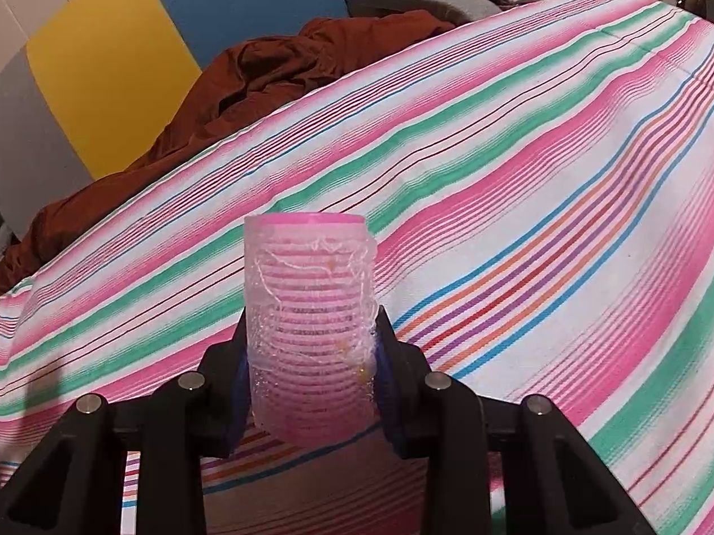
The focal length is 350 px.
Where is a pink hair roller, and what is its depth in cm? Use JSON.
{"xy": [310, 325], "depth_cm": 8.9}
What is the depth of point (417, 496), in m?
0.076
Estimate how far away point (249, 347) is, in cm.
9.6
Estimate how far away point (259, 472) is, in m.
0.099
